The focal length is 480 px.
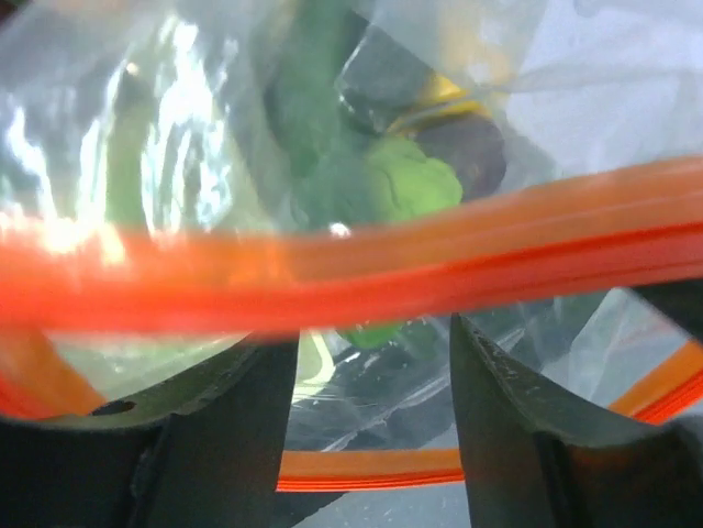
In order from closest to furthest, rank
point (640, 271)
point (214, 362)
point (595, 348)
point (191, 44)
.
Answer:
point (640, 271) → point (214, 362) → point (191, 44) → point (595, 348)

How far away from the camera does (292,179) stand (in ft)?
0.999

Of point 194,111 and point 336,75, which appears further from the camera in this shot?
point 336,75

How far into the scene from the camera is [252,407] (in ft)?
0.333

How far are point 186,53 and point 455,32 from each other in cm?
16.2

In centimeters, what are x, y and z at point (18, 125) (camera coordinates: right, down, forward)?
(-16.1, -6.7, 24.4)

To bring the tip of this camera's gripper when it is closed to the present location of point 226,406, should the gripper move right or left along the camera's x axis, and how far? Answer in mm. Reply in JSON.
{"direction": "left", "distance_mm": 30}

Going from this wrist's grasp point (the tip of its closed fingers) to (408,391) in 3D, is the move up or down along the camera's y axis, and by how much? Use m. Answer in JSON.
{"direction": "down", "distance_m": 0.087}

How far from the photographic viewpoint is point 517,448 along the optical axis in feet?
0.223

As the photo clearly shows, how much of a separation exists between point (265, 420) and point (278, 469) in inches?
0.83

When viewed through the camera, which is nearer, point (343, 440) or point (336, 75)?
point (336, 75)

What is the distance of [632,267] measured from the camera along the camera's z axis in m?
0.066

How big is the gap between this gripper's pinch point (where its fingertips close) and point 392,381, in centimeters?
25.1

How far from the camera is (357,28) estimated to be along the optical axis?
290mm

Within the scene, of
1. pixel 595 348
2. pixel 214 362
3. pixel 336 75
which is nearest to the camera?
pixel 214 362

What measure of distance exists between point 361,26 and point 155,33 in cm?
11.7

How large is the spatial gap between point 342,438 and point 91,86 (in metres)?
0.304

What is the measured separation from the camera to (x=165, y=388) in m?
0.089

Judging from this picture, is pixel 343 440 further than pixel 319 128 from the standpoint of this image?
Yes

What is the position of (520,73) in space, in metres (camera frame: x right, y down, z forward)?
(0.112, -0.126, 0.305)

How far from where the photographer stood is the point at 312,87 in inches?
11.71

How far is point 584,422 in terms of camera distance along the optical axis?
64 mm

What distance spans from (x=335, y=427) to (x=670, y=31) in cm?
38.8

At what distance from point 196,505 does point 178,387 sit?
0.022 m

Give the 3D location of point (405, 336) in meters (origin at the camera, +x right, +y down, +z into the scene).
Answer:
(0.044, 0.057, 0.375)

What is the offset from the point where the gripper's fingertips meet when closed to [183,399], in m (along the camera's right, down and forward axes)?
(-0.035, 0.004, -0.068)

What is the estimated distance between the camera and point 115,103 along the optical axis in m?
0.261
